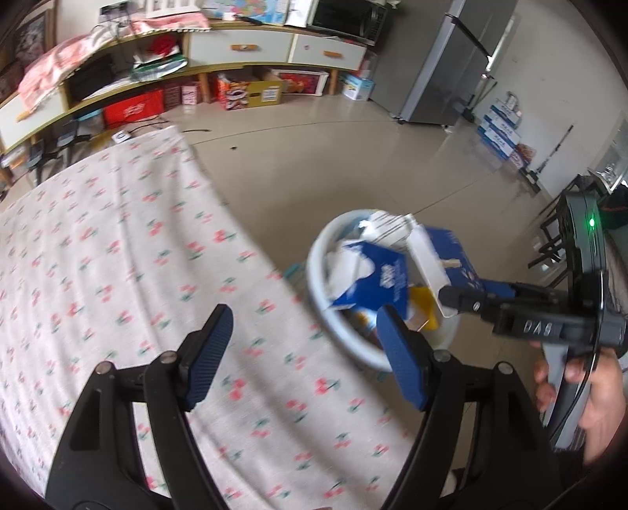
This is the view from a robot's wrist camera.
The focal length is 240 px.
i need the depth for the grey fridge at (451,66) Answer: 92.6 centimeters, roughly.
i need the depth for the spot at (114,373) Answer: 5.0 centimeters, roughly.
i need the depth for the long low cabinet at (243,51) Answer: 75.6 centimeters, roughly.
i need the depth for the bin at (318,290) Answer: 20.5 centimeters, roughly.
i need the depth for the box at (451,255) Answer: 21.0 centimeters, roughly.
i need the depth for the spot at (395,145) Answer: 106.9 centimeters, roughly.
